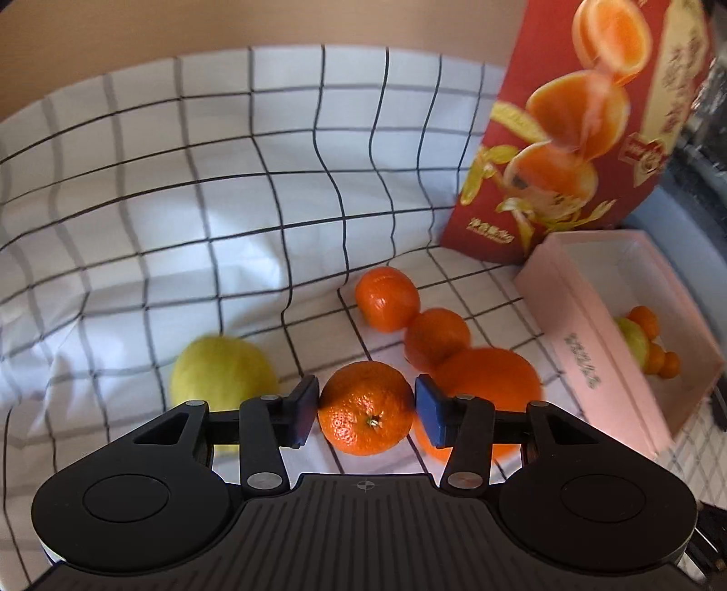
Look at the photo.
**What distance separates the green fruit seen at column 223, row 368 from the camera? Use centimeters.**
14.9 centimeters

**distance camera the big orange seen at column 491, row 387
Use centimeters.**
15.4 centimeters

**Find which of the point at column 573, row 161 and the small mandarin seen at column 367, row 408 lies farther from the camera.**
The point at column 573, row 161

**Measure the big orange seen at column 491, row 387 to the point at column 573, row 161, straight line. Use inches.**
7.3 inches

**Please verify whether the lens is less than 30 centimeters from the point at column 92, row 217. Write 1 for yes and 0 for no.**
1

